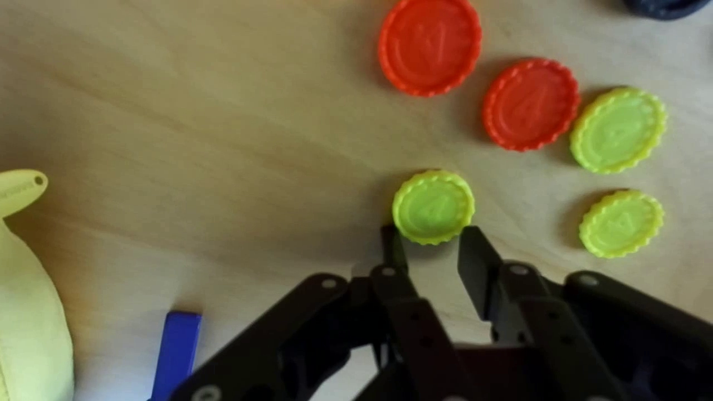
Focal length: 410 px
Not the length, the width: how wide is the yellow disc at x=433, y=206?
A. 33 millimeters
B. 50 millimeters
A

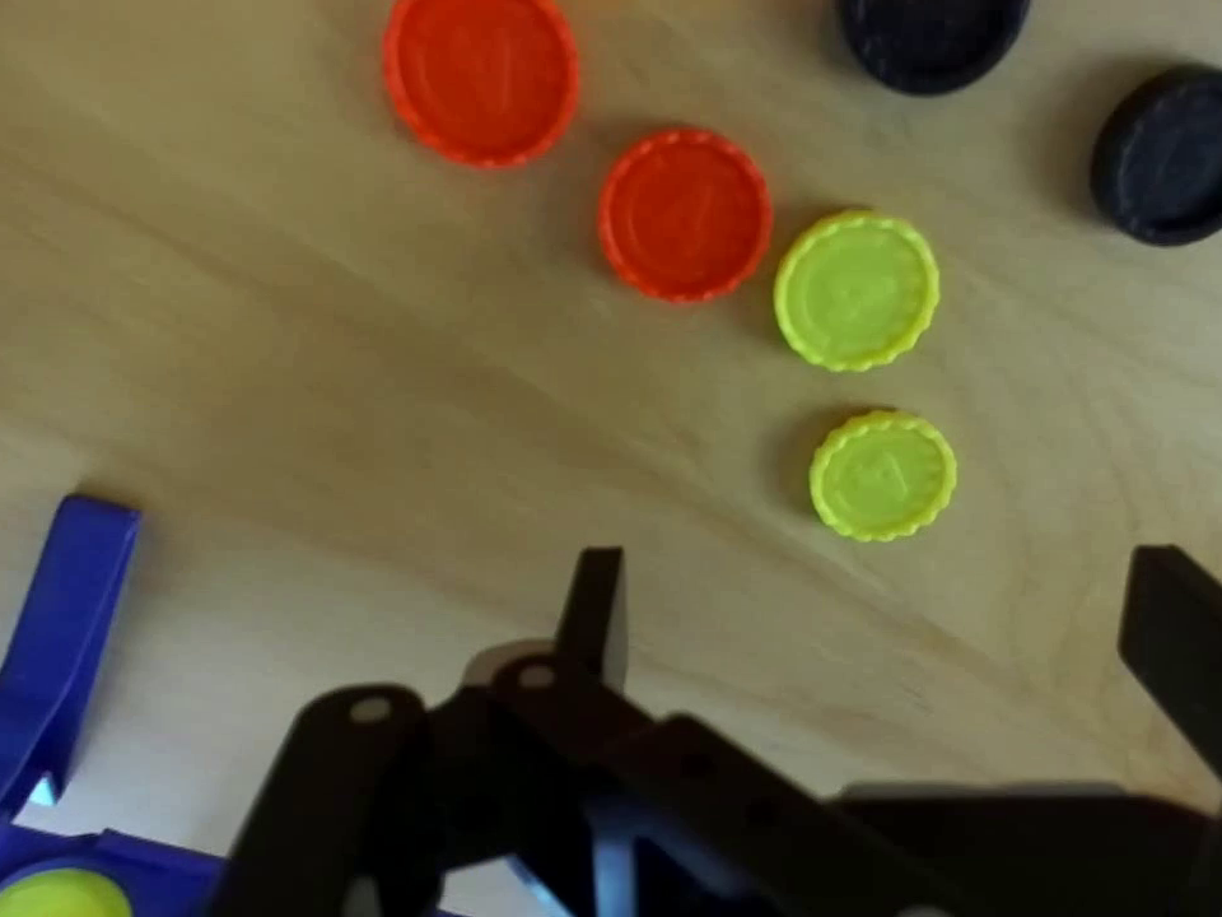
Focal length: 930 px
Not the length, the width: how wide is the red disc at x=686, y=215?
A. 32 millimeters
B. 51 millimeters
A

